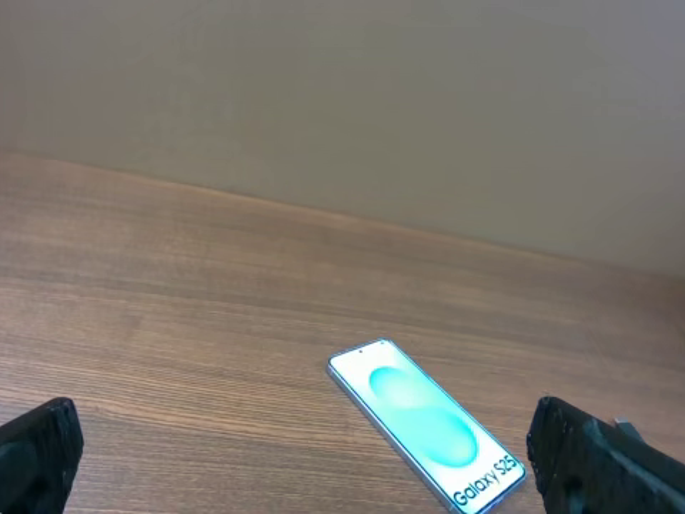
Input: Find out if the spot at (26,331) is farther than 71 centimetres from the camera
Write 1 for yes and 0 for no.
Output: 0
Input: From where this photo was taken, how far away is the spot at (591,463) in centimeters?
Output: roughly 7.9 centimetres
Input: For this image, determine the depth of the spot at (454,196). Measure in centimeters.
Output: roughly 64.0 centimetres
